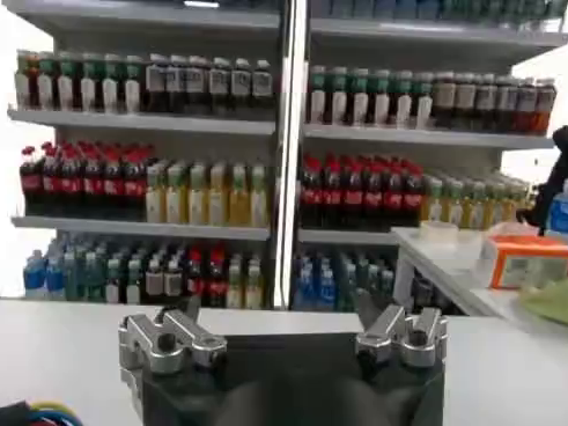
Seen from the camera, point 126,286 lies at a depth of 1.37 m.
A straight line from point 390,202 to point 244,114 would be 0.59 m long.
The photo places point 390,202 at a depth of 1.34 m.
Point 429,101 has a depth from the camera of 1.31 m.
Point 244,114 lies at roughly 1.32 m from the camera.
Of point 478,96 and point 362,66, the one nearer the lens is point 478,96.
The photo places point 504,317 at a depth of 0.63 m.
